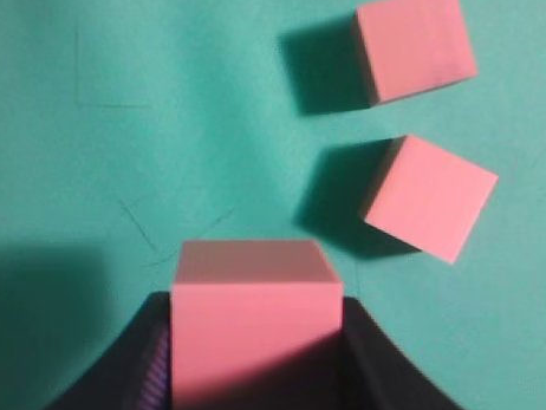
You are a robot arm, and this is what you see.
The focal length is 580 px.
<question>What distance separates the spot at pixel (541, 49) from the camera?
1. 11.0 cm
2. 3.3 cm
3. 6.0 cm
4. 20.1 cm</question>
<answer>4. 20.1 cm</answer>
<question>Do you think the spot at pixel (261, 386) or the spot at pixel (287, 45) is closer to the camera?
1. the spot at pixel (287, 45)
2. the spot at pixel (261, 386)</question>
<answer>2. the spot at pixel (261, 386)</answer>
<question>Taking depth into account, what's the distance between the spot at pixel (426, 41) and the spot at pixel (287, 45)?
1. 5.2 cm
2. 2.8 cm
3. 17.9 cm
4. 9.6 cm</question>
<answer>1. 5.2 cm</answer>
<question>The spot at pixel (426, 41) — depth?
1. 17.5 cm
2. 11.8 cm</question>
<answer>1. 17.5 cm</answer>
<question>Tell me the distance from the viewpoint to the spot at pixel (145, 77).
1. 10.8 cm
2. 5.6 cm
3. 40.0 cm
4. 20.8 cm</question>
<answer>4. 20.8 cm</answer>
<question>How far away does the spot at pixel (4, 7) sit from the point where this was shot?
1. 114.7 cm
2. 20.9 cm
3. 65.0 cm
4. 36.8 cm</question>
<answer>2. 20.9 cm</answer>
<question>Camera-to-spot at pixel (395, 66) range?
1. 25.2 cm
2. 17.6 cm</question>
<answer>2. 17.6 cm</answer>
